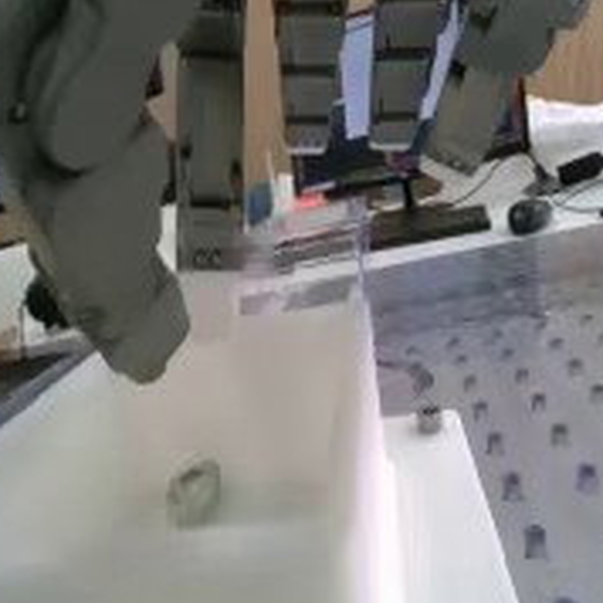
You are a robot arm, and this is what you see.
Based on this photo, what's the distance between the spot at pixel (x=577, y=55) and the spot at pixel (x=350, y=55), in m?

1.819

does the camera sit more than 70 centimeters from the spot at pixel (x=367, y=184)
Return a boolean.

True

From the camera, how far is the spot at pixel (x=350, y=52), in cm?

109.9

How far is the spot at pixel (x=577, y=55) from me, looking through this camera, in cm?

233.0

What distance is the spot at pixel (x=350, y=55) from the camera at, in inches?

43.3

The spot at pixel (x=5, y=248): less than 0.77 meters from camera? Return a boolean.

False

